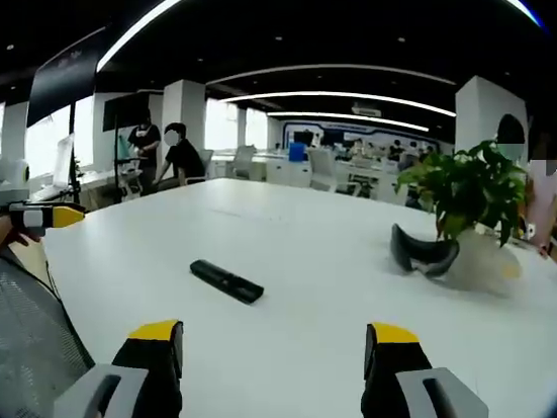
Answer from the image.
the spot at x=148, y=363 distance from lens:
0.056 metres.
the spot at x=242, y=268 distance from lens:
0.393 metres.
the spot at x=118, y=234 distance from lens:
0.475 metres.
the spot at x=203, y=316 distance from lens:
0.262 metres.
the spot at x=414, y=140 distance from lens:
4.122 metres.
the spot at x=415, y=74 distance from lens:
2.318 metres.
